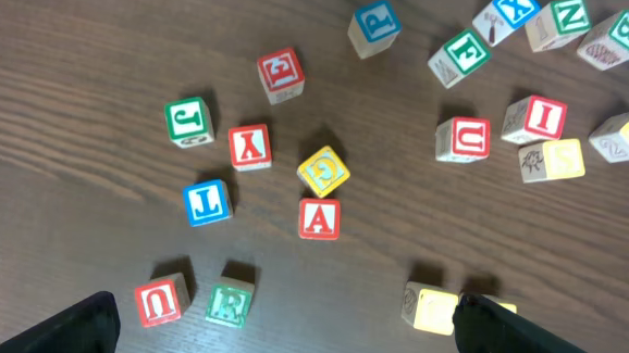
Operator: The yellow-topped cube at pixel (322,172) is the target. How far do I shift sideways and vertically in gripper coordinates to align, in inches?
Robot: right: 1.2, then down: 1.4
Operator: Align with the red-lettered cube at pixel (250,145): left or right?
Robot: left
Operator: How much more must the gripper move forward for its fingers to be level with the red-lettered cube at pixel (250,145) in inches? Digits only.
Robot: 7.4
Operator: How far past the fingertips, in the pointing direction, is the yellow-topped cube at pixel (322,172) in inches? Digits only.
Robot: 7.0
